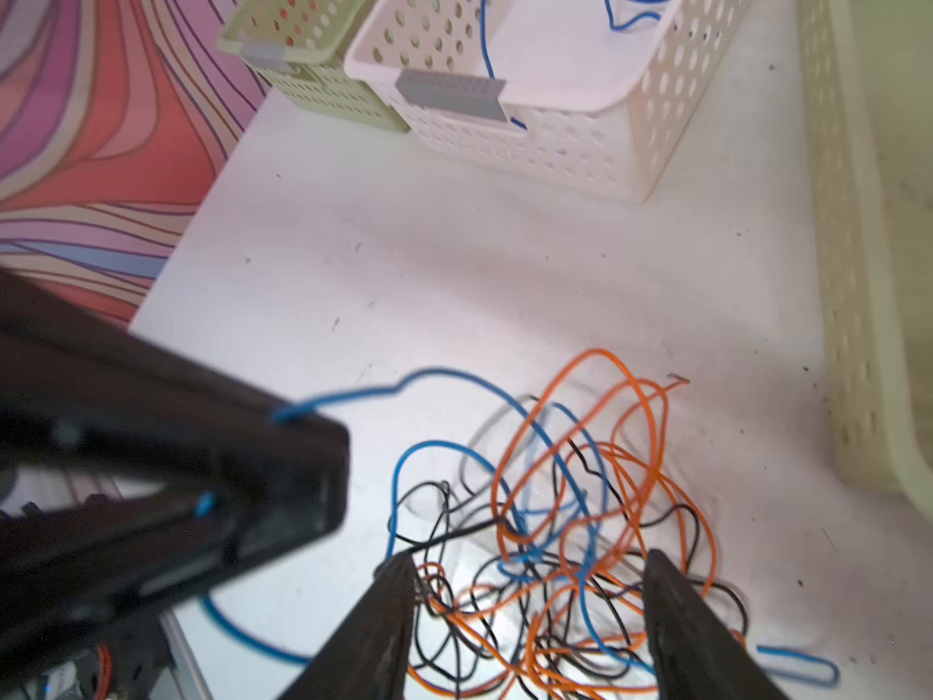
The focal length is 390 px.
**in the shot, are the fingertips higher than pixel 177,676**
Yes

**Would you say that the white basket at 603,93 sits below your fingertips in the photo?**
No

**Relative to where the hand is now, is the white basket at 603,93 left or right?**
Right

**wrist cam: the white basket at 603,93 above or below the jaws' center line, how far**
Up: 102 mm

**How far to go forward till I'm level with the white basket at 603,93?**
124 mm

